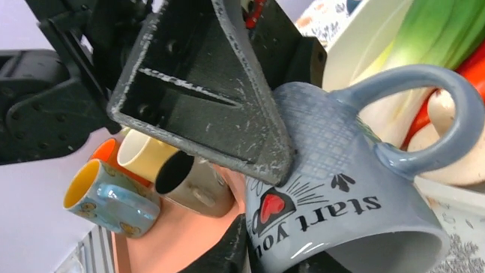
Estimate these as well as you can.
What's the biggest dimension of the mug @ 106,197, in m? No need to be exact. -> 0.14 m
